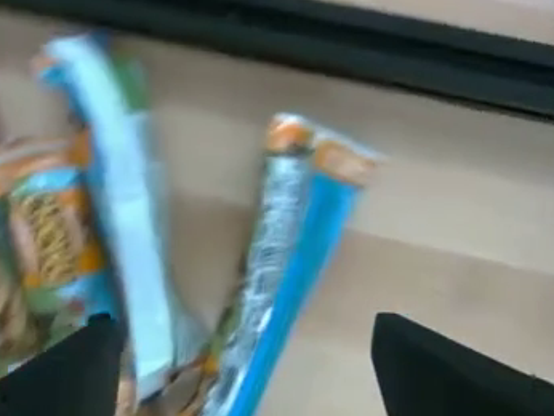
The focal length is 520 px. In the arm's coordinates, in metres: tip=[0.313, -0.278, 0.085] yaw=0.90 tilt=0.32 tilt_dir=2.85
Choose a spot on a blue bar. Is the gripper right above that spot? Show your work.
Blue bar: at (269, 304)
Spot straight below the gripper: (265, 294)
Error right in the image ≈ 0.002 m
Error up in the image ≈ -0.004 m
Image right, in the arm's axes = (cos(yaw), sin(yaw)) = (cos(0.90), sin(0.90)) = (0.622, 0.783)
Image up, in the arm's axes = (-sin(yaw), cos(yaw)) = (-0.783, 0.622)
Move = error right × image right + error up × image up = 0.002 × (0.622, 0.783) + (-0.004) × (-0.783, 0.622) = (0.004, -0.001) m
New position = tip + move = (0.313, -0.278) + (0.004, -0.001) = (0.317, -0.279) m
Length of the move = √(0.004² + (-0.001)²) = 0.004 m
Lined up (within 0.02 m)? 0.004 < 0.02, so yes
